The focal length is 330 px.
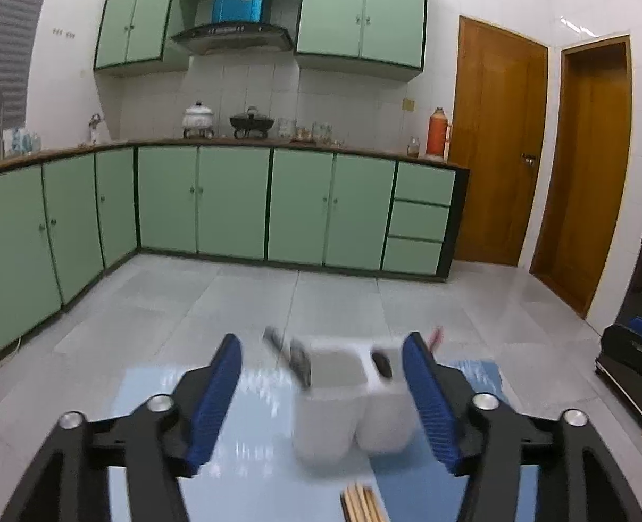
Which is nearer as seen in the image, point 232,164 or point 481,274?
point 232,164

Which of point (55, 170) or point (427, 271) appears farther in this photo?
point (427, 271)

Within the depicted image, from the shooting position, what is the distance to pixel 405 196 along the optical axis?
1882 millimetres

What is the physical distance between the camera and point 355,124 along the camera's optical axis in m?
2.232

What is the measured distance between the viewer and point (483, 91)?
2083mm

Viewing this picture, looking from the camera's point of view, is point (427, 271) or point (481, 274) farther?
point (481, 274)

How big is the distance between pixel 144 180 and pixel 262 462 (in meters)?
2.064

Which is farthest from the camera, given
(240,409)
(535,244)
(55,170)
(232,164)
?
(535,244)

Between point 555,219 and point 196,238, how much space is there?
9.374ft

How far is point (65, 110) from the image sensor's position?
1.528 metres

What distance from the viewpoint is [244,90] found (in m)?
2.153

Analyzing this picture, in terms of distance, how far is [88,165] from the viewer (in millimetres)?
1361

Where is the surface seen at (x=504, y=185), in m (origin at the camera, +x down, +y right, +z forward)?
(-0.622, 1.530, 2.360)

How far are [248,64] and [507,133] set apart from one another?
83.24 inches

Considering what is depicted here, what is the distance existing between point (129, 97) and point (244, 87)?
1.045 metres

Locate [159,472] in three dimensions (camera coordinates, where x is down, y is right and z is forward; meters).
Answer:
(0.048, -0.036, 0.055)

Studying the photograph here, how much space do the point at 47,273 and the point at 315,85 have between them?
2086 millimetres

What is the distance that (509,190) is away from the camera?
7.787ft

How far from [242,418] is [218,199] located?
5.740 feet

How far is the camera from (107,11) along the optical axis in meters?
1.491

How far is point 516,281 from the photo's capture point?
2.282 m

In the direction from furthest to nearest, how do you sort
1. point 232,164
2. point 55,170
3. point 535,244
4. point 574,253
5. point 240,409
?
point 535,244 > point 574,253 > point 232,164 > point 55,170 > point 240,409

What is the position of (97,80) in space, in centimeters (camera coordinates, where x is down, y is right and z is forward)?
(-137.0, -171.4, 176.9)
